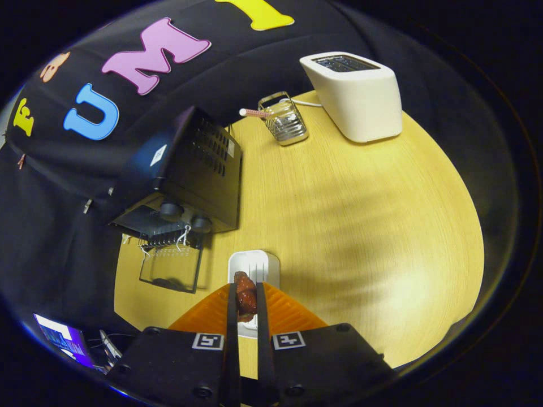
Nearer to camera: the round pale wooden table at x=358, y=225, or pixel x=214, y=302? Pixel x=214, y=302
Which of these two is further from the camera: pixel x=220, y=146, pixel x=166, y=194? Pixel x=220, y=146
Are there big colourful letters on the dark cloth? Yes, there are.
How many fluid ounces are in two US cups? 16 fluid ounces
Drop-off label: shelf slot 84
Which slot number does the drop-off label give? Slot 84
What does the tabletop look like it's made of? Pale wood
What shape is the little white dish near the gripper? It is a rectangle with rounded corners.
